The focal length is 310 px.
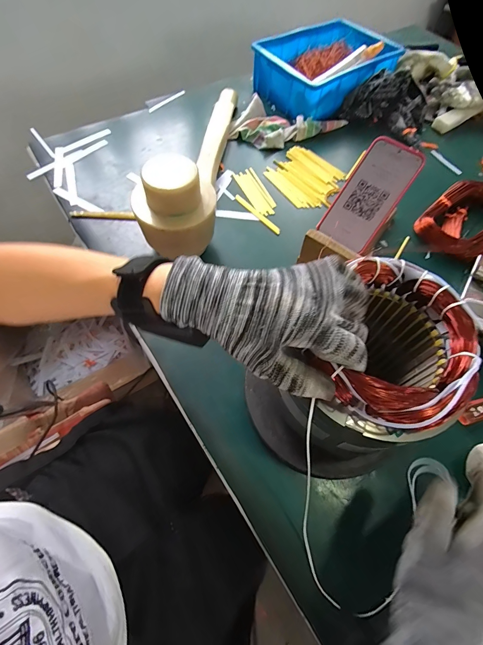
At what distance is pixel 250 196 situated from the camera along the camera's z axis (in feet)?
1.820

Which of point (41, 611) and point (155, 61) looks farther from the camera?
point (155, 61)

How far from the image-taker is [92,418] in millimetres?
553

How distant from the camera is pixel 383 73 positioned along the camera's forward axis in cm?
63.8

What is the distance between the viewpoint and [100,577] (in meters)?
0.337

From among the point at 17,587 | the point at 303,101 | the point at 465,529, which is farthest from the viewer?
the point at 303,101

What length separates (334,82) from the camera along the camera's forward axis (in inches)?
24.62

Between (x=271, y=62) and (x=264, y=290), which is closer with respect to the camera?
(x=264, y=290)

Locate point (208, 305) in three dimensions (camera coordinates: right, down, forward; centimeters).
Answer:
(-2.3, -1.2, 21.8)

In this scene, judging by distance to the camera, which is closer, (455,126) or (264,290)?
(264,290)

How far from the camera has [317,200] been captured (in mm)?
557

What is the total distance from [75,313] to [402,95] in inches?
32.39

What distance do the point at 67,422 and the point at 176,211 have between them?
435 mm

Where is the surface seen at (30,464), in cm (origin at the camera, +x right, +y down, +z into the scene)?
(-28.8, 19.4, 42.6)

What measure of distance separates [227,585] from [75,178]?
685 mm

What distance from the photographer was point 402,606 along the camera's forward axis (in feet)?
0.696

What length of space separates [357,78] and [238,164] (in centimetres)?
31.7

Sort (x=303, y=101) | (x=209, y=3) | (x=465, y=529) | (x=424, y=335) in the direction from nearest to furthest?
(x=465, y=529) → (x=424, y=335) → (x=303, y=101) → (x=209, y=3)

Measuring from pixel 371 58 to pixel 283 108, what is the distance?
0.202m

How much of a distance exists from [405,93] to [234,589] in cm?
99.5

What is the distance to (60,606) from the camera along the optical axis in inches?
9.05

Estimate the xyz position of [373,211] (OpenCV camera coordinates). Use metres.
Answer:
(0.195, -0.165, 0.462)

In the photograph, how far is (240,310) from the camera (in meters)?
0.211
